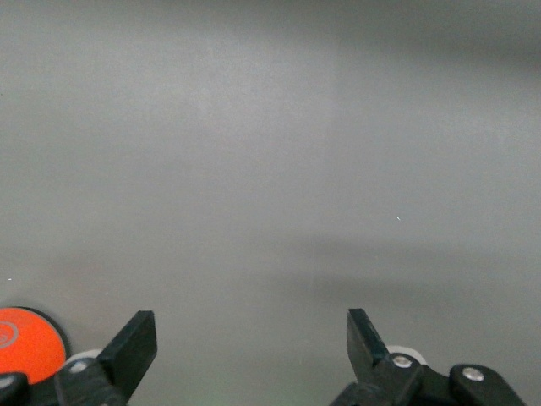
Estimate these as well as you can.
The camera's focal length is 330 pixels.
* **the spot at pixel x=437, y=359 camera depth:** 60.6 cm
* **distance from camera to the spot at pixel x=386, y=370:** 10.2 cm
* **the spot at pixel x=280, y=125 depth:** 54.7 cm
* **the spot at pixel x=0, y=259 depth from viewpoint:** 60.2 cm
* **range the spot at pixel x=437, y=359 to the spot at pixel x=371, y=118:** 46.0 cm
* **depth to the spot at pixel x=77, y=224:** 58.7 cm
